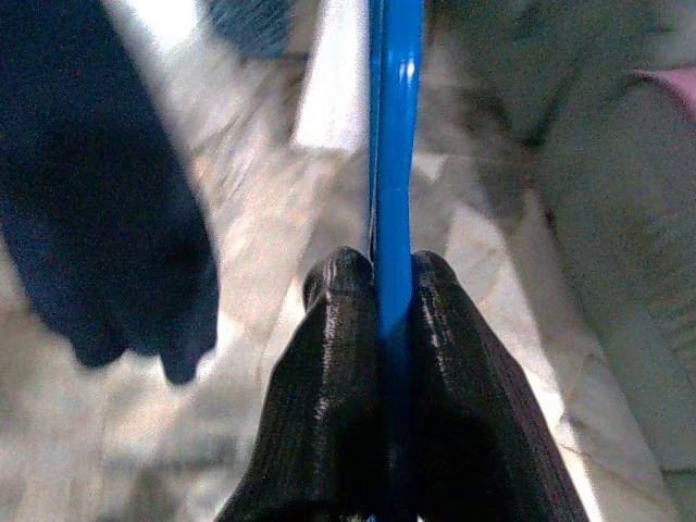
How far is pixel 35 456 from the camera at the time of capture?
2.289ft

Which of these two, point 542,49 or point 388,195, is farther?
point 542,49

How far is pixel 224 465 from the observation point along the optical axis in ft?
2.301

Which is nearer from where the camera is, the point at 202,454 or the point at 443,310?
the point at 443,310

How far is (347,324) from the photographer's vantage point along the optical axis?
0.216 ft

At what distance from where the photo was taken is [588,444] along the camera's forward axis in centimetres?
78.2

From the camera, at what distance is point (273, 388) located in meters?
0.061

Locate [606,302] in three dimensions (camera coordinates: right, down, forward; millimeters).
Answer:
(448, 81, 761)

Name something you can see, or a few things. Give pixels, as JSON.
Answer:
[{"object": "blue hanger", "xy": [392, 131]}]

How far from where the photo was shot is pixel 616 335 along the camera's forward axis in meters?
0.759

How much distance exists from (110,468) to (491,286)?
0.757 meters

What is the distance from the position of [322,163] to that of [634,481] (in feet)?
2.890

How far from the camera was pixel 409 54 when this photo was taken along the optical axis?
70mm

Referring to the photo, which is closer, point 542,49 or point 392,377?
point 392,377

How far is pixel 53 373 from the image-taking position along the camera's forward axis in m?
0.777

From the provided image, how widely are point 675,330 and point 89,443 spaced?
90.8 centimetres

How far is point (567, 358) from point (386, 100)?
90.6cm

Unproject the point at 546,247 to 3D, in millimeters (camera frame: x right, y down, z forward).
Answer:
(436, -21, 967)
